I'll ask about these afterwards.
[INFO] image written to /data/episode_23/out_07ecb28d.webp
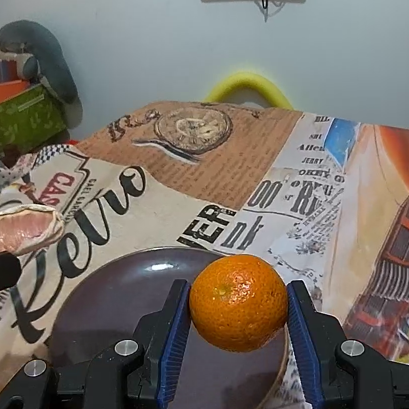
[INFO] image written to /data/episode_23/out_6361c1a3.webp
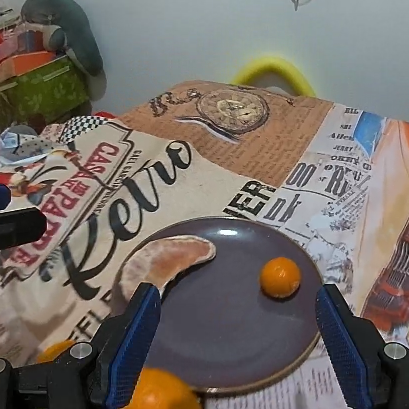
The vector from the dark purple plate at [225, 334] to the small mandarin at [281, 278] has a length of 6.9 centimeters.
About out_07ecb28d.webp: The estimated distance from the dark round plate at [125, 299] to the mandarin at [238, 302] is 19.7 centimeters.
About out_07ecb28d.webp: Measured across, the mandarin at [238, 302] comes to 3.6 centimeters.
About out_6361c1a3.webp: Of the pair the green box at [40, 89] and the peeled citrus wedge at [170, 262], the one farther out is the green box.
